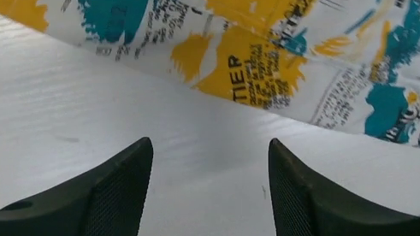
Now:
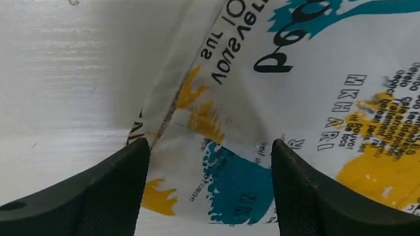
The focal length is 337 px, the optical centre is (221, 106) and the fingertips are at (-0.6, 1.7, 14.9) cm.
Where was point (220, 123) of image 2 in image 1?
out of view
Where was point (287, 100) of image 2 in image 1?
out of view
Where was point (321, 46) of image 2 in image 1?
out of view
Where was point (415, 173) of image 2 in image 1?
out of view
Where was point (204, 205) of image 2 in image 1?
[76, 17]
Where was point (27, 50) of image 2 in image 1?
out of view
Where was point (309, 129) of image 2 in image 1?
out of view
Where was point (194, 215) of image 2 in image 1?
[69, 27]
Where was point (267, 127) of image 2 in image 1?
out of view
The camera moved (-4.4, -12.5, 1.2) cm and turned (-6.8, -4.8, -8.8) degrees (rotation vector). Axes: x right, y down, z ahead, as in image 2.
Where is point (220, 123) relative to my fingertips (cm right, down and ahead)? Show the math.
In image 1: out of view, so can't triangulate
Estimated depth ≈ 15.5 cm
Right of the camera = (x − centre x) × depth / focal length = (220 − 221) × 15.5 / 337 = 0.0 cm
Down from the camera = (y − centre y) × depth / focal length = (123 − 106) × 15.5 / 337 = 0.8 cm
Offset = (right, down, depth) − fingertips = (0.0, 0.8, 15.5) − (-0.6, 1.7, 14.9) = (0.6, -0.9, 0.6) cm
Between the fingers? maybe
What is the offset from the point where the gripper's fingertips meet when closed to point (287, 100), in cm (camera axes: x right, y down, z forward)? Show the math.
In image 1: out of view, so can't triangulate
Estimated depth ≈ 15.1 cm
Right of the camera = (x − centre x) × depth / focal length = (287 − 221) × 15.1 / 337 = 3.0 cm
Down from the camera = (y − centre y) × depth / focal length = (100 − 106) × 15.1 / 337 = -0.3 cm
Offset = (right, down, depth) − fingertips = (3.0, -0.3, 15.1) − (-0.6, 1.7, 14.9) = (3.6, -2.0, 0.2) cm
Between the fingers? no
